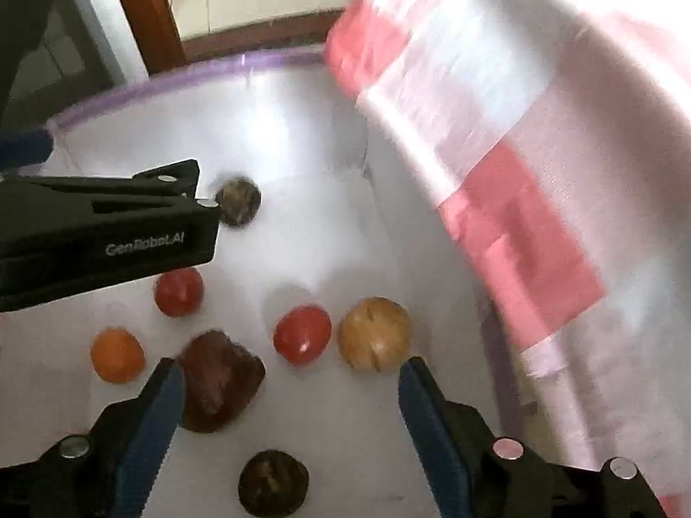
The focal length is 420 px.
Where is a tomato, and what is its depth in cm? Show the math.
Pixel: (301, 334)
Edge pixels: (281, 355), (325, 312)
Span in the image = √((325 − 281)² + (355 − 312)²) = 62 px
Actual span ≈ 4.0 cm
Depth = focal length × actual span / span in the image = 420 × 4.0 / 62 = 27.1 cm
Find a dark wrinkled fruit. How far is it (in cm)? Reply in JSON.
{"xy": [272, 489], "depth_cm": 21.5}
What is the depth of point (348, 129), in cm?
31.6
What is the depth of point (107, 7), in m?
1.006
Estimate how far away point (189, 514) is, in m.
0.227
